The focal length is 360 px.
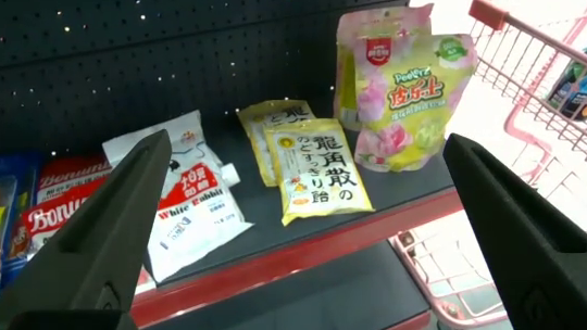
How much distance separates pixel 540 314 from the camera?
83 millimetres

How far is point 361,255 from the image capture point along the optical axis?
893mm

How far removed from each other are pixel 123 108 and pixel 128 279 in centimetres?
53.5

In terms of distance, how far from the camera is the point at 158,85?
558mm

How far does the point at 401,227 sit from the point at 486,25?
32.8 centimetres

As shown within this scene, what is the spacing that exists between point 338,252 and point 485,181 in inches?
16.93

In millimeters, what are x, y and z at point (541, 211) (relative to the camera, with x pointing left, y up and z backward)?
(-64, -12, -94)

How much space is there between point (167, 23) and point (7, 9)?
19.0 cm

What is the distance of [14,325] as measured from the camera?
6.0 cm

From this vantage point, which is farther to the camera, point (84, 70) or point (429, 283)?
point (429, 283)

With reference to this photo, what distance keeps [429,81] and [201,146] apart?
1.104 ft

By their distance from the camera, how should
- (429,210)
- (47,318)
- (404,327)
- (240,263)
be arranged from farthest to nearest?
1. (404,327)
2. (429,210)
3. (240,263)
4. (47,318)

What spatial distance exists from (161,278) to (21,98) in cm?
33.0

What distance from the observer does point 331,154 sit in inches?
21.91

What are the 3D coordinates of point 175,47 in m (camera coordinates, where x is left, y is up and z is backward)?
(0.180, 0.179, -0.531)

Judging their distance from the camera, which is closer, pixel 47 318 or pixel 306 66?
pixel 47 318

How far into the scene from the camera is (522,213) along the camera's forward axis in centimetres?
9.2

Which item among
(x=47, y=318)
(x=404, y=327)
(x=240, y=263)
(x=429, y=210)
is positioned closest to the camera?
(x=47, y=318)

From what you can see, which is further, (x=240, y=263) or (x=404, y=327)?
(x=404, y=327)

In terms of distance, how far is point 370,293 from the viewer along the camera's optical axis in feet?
2.745

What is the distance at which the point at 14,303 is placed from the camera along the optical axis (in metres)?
0.064

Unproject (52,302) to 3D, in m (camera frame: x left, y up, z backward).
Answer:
(0.045, -0.026, -0.065)

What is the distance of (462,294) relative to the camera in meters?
0.860
